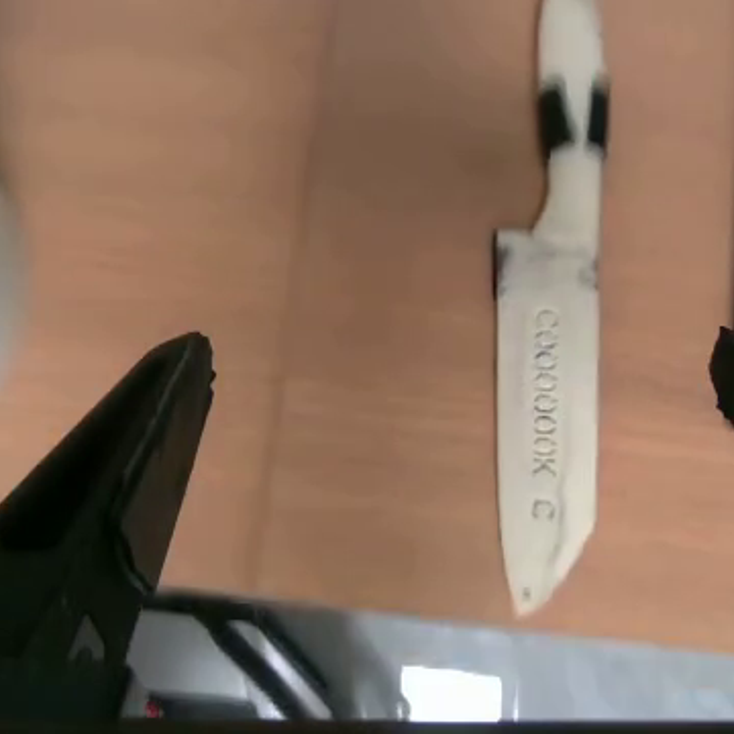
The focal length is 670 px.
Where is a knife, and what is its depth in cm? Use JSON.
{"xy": [545, 257], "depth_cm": 30.2}
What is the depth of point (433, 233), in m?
0.309
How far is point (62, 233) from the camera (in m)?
0.306
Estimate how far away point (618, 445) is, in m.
0.295
